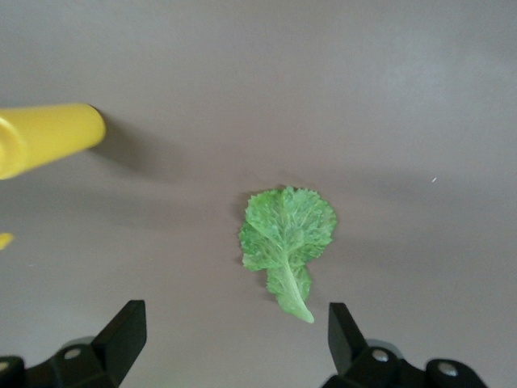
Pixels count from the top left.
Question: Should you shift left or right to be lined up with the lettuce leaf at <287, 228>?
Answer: From what I can see, right.

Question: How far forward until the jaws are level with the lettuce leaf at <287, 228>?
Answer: I'd say 20.6 cm.

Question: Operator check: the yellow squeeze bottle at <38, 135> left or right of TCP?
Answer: From what I can see, left.

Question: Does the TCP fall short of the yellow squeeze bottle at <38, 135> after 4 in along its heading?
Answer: no

